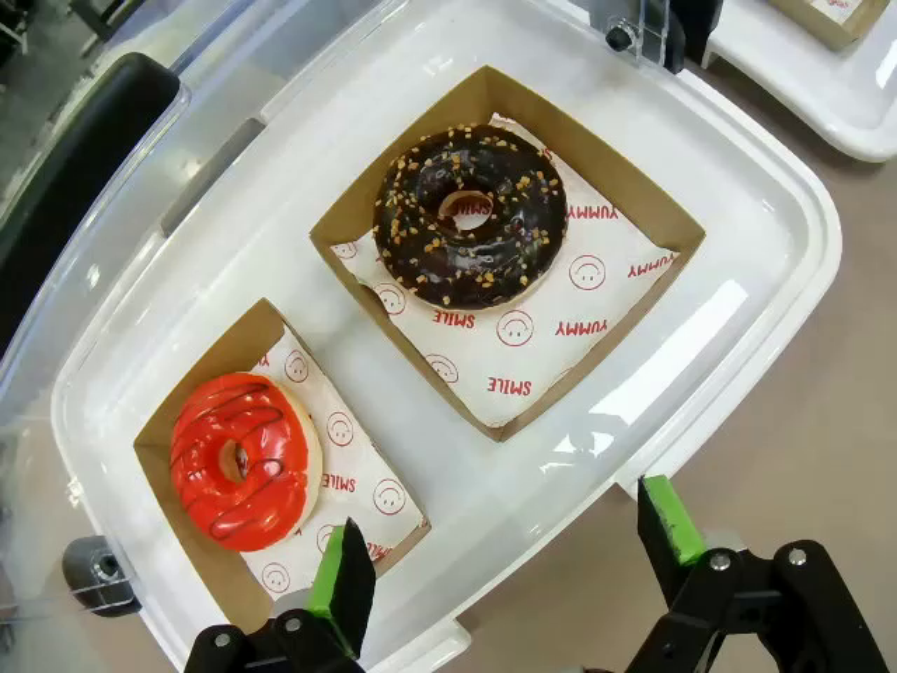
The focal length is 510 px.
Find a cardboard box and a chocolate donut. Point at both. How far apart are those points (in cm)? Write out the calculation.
Cardboard box: at (487, 91), depth ≈ 24.1 cm
Chocolate donut: at (478, 267), depth ≈ 22.3 cm
Offset across the image ≈ 9.7 cm
Depth offset = 24.1 - 22.3 = 1.8 cm
Distance = √(offset across the image² + depth offset²) = √(9.7² + 1.8²) = 9.9 cm
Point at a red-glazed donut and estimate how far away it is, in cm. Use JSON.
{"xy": [234, 412], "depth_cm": 24.4}
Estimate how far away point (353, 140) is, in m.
0.281
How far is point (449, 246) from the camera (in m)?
0.223
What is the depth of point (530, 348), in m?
0.239
